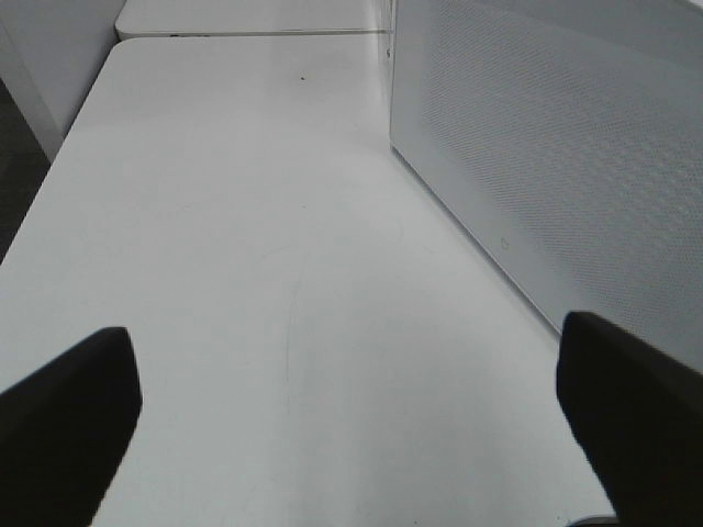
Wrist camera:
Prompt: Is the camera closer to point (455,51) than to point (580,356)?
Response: No

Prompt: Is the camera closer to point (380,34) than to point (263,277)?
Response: No

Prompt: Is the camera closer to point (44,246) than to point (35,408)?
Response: No

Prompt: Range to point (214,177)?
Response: Approx. 0.527 m

